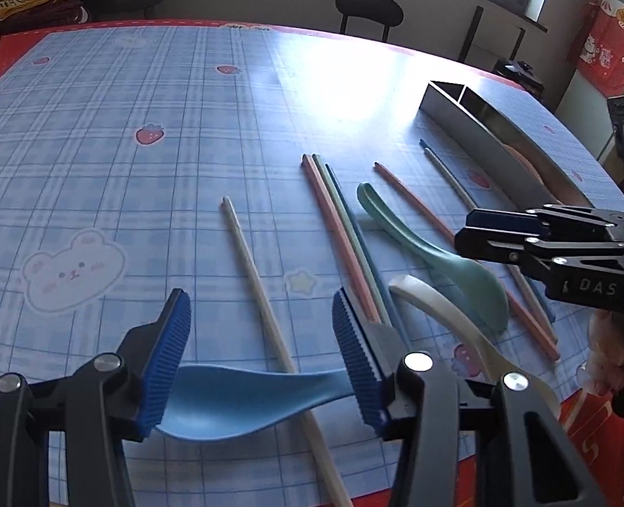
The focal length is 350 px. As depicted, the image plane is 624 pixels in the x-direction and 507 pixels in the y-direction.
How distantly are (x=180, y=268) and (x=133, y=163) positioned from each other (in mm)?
105

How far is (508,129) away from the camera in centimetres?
37.5

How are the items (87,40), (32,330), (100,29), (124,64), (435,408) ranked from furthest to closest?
(100,29) > (87,40) > (124,64) > (32,330) > (435,408)

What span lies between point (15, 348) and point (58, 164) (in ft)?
0.503

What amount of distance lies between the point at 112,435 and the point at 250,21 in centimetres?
134.6

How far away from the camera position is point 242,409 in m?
0.139

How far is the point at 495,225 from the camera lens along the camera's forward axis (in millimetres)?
208

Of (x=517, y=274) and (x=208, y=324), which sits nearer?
(x=208, y=324)

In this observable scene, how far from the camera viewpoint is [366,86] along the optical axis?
16.20 inches

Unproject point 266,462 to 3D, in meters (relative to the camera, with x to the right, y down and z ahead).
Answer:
(-0.017, 0.097, 0.137)

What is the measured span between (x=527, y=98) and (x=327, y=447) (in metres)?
0.843

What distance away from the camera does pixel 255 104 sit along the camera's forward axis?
316 millimetres

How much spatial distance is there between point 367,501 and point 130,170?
0.852ft

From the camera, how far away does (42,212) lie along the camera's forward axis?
17.9 centimetres

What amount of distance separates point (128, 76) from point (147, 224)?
0.229 meters

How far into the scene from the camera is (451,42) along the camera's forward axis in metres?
1.303

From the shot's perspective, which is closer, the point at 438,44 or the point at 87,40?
the point at 87,40

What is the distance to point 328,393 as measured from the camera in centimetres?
14.7

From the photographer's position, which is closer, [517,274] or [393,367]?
[393,367]

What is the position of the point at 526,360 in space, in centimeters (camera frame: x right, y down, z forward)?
(15.5, 8.0, 20.5)

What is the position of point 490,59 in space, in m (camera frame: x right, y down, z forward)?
(0.962, -0.943, 1.399)

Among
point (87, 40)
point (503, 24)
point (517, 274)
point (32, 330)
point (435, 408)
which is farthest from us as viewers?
point (503, 24)

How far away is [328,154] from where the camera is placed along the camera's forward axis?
11.43 inches
